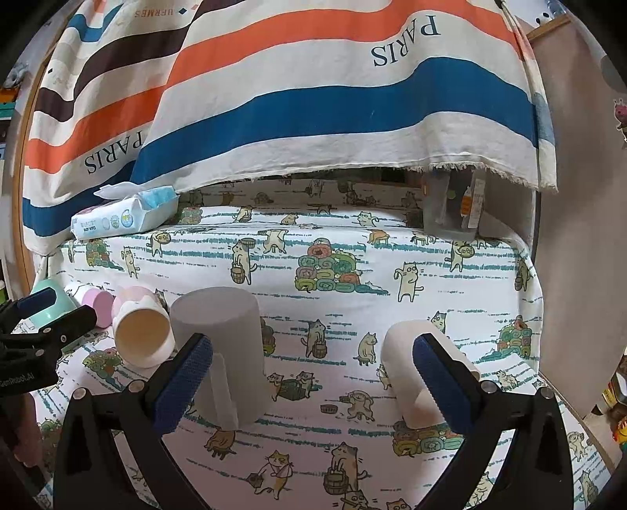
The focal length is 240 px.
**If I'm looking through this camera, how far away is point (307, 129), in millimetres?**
The depth is 257 millimetres.

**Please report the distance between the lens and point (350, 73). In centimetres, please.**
Depth: 22.9 centimetres.

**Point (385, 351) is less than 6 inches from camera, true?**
no

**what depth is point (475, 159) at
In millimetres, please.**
The camera is 164 millimetres from point (475, 159).

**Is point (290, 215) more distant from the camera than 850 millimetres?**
no

